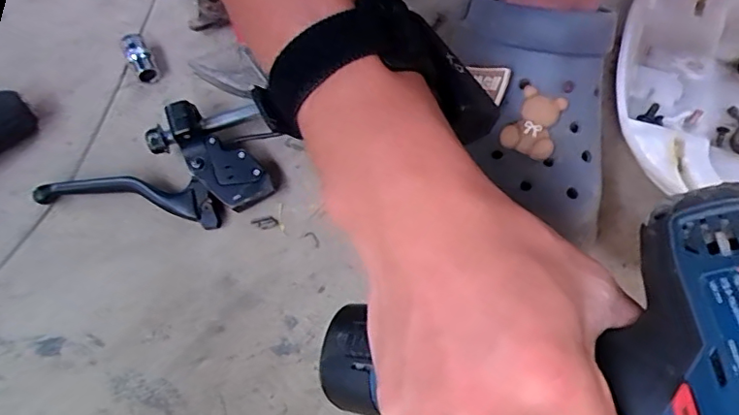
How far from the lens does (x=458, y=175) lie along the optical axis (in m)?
0.193

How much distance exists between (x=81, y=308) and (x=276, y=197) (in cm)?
15.4

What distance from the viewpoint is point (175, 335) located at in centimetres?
37.0

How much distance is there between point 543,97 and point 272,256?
21.1cm

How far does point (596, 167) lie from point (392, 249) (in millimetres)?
214

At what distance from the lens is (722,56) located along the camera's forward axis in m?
0.422

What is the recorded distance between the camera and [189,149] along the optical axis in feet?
1.264

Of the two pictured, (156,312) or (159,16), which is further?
(159,16)

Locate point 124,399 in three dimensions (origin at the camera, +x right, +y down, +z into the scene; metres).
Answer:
(-0.158, 0.124, 0.355)

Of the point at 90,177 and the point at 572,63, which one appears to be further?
the point at 90,177

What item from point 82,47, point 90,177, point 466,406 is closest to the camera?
point 466,406

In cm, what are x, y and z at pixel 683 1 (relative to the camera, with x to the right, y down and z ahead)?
(24.2, -15.9, 42.4)

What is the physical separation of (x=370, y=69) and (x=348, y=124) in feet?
0.071

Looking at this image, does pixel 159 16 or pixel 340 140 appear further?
pixel 159 16

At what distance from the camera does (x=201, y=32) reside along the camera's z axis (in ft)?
1.501

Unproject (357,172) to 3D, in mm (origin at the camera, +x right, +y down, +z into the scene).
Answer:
(-4, -13, 203)

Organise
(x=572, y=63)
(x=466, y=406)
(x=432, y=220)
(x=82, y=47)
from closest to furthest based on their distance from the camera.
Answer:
1. (x=466, y=406)
2. (x=432, y=220)
3. (x=572, y=63)
4. (x=82, y=47)

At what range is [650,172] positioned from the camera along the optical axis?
0.369 metres

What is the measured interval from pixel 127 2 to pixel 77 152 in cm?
14.3

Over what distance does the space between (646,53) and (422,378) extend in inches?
14.33

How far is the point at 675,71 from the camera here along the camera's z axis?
0.423 metres

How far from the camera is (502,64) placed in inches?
13.96

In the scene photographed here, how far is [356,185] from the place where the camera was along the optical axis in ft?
0.670
